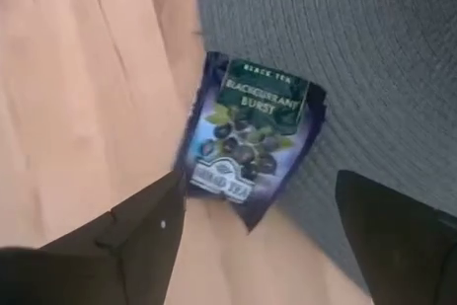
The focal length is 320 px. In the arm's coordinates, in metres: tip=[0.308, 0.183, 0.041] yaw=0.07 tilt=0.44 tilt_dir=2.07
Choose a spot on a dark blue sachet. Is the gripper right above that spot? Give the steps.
Dark blue sachet: pixel (249, 139)
Where the gripper would land: (272, 173)
Error right in the image ≈ -0.010 m
Error up in the image ≈ 0.016 m
Image right, in the arm's axes = (cos(yaw), sin(yaw)) = (cos(0.07), sin(0.07)) = (0.998, 0.070)
Image up, in the arm's axes = (-sin(yaw), cos(yaw)) = (-0.070, 0.998)
Move = error right × image right + error up × image up = -0.010 × (0.998, 0.070) + 0.016 × (-0.070, 0.998) = (-0.011, 0.015) m
New position = tip + move = (0.308, 0.183) + (-0.011, 0.015) = (0.297, 0.198) m
Distance to move = √((-0.011)² + 0.015²) = 0.019 m
Lined up (within 0.02 m)? 0.019 < 0.02, so yes
